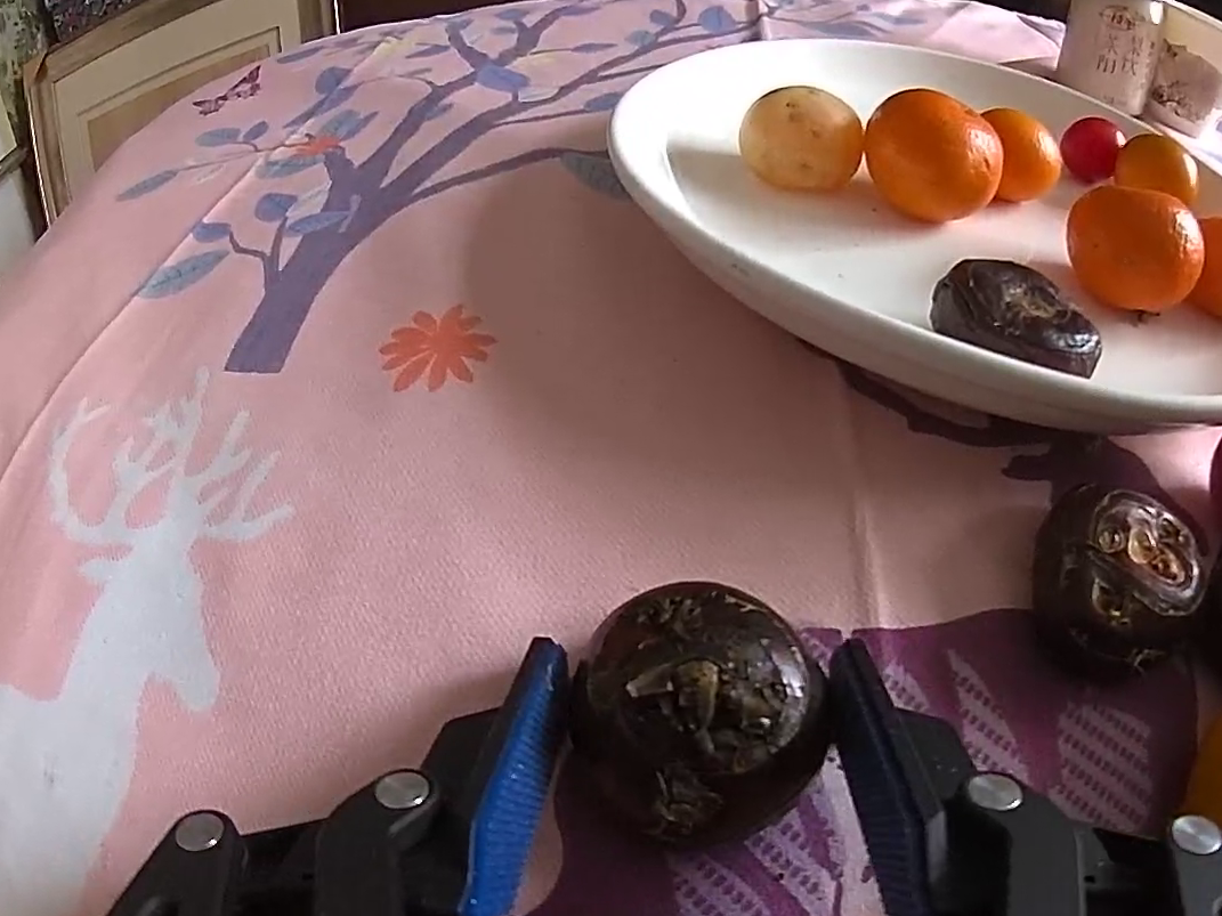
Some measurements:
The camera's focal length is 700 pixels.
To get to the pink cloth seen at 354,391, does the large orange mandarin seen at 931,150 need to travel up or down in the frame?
down

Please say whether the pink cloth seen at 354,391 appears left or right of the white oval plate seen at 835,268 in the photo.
left

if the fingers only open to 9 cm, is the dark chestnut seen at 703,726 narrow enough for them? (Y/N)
Y

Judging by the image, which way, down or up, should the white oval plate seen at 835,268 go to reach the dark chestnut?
down

